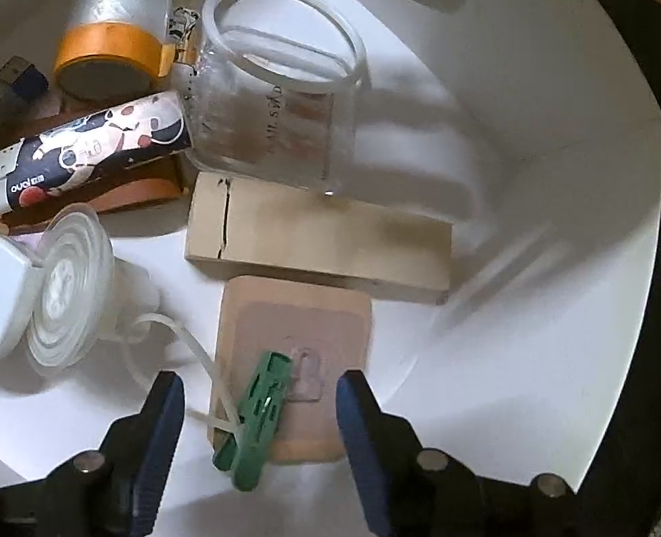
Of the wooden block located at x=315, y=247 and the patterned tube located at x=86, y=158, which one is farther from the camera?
the wooden block

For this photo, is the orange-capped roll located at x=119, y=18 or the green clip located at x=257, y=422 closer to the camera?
the orange-capped roll

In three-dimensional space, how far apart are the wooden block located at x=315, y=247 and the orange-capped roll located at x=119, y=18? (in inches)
4.6 inches

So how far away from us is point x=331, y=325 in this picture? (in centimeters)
17.1 centimeters

